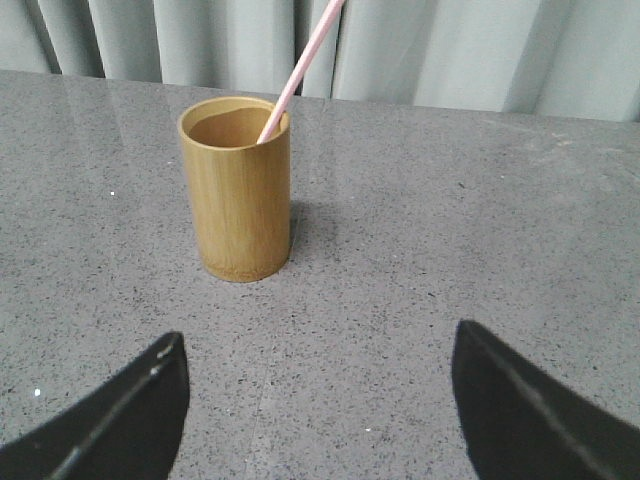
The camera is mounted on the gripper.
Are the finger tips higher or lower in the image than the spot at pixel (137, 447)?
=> higher
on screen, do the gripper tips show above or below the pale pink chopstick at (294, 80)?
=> below
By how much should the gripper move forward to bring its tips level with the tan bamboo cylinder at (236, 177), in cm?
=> approximately 23.1 centimeters
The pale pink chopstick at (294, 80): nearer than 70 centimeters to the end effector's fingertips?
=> yes
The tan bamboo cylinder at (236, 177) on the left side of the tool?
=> yes
